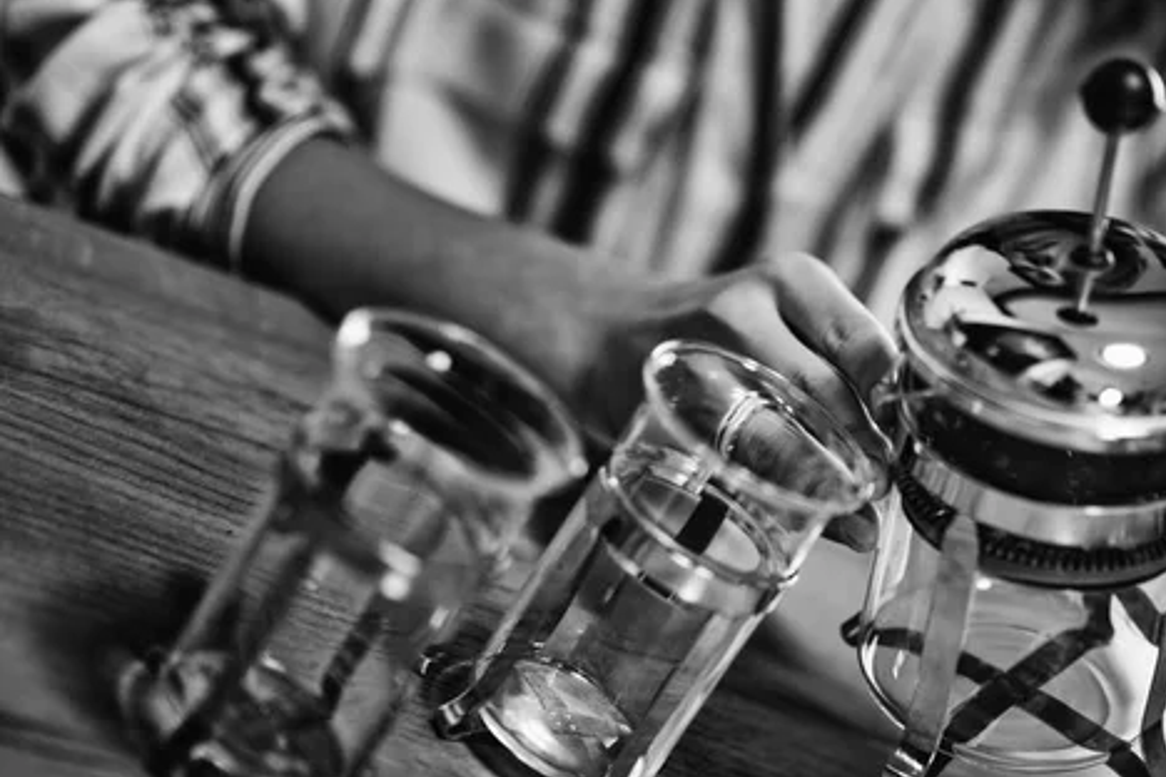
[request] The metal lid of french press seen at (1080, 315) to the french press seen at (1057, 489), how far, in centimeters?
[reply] 5.0 cm
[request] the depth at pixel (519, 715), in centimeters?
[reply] 76.4 cm
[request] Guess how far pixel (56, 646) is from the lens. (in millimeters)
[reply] 715 mm
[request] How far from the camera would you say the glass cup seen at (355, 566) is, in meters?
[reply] 0.685 m
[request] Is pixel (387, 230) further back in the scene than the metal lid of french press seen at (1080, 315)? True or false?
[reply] true
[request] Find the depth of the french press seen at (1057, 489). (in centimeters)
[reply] 75.0 cm
